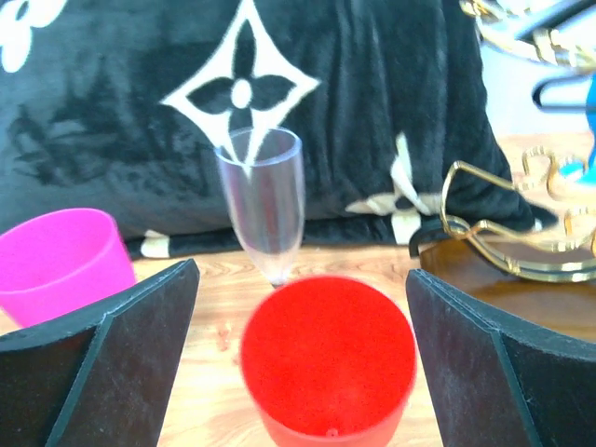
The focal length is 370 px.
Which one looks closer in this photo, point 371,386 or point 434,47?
point 371,386

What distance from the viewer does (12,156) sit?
1.223ft

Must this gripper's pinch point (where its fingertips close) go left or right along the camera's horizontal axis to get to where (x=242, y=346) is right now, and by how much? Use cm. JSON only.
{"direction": "left", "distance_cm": 2.9}

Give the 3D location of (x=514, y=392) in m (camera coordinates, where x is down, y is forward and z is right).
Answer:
(0.034, 0.073, 0.043)

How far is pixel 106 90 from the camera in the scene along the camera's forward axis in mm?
348

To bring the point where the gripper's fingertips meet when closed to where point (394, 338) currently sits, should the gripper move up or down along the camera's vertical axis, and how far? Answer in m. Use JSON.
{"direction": "down", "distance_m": 0.039}

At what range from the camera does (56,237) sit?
0.27 m

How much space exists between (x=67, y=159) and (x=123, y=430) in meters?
0.36

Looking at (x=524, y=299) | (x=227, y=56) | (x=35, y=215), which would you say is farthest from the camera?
(x=35, y=215)

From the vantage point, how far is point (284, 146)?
0.814 feet

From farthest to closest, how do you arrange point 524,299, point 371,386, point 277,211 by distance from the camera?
point 524,299 > point 277,211 > point 371,386

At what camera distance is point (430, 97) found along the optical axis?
13.75 inches

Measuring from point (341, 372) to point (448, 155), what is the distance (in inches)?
10.24

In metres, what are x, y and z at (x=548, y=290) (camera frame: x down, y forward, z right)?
(0.064, 0.366, 0.249)

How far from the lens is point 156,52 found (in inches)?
13.42

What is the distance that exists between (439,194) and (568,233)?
19.0cm

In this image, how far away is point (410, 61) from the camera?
34.1 cm

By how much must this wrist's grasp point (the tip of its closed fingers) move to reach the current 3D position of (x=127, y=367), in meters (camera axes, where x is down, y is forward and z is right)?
(0.017, -0.058, -0.044)

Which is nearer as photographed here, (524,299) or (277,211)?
(277,211)

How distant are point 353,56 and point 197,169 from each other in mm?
186

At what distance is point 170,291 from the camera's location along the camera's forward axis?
0.12 meters

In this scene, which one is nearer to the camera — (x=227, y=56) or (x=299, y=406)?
(x=299, y=406)

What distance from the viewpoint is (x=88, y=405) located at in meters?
0.07

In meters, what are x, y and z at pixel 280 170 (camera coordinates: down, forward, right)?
(-0.034, 0.221, -0.014)

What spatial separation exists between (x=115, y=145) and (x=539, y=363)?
38.9 cm

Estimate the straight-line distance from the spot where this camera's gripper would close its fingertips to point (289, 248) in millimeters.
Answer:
120

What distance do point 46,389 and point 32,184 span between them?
40.3cm
